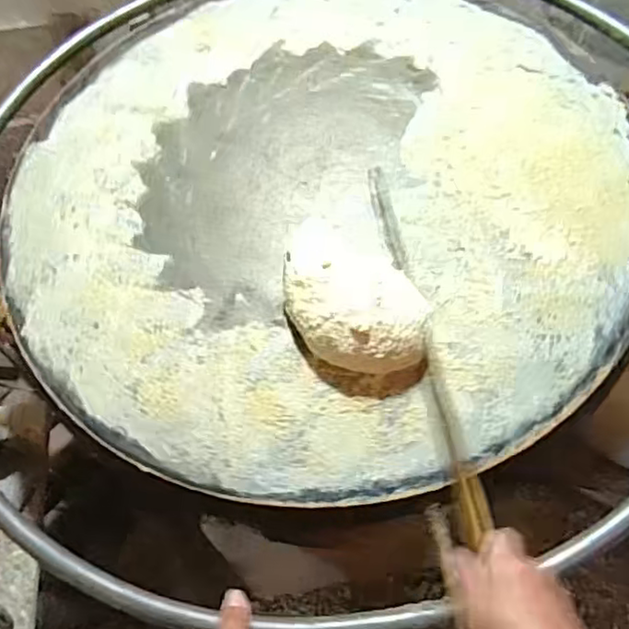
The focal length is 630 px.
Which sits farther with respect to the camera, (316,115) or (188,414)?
(316,115)

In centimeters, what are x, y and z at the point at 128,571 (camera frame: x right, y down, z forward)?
(-32.6, 45.1, 110.5)

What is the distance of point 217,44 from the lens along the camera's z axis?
29.00 inches

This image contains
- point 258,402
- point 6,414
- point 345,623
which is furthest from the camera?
point 6,414

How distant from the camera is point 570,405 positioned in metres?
0.510

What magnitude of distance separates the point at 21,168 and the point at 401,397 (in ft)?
1.532

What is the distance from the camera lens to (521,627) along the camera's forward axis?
0.388 meters

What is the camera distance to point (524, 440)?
0.498m

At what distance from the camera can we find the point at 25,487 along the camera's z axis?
710 mm

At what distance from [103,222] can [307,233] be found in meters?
0.210

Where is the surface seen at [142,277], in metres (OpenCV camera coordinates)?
(-0.161, -0.034, 0.595)

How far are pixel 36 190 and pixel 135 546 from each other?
0.709 meters

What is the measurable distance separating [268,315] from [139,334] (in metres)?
0.117

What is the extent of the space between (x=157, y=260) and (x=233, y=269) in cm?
7.6

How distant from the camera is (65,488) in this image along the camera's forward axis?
1.273m

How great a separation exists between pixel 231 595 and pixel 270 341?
20.6cm

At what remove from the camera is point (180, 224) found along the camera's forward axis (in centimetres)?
61.8

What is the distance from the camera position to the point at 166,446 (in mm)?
517

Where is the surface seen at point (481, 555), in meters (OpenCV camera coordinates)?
(0.115, 0.167, 0.434)

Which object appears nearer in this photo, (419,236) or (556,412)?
(556,412)

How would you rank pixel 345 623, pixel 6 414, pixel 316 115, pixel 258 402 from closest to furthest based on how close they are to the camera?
1. pixel 345 623
2. pixel 258 402
3. pixel 316 115
4. pixel 6 414

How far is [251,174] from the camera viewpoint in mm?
639
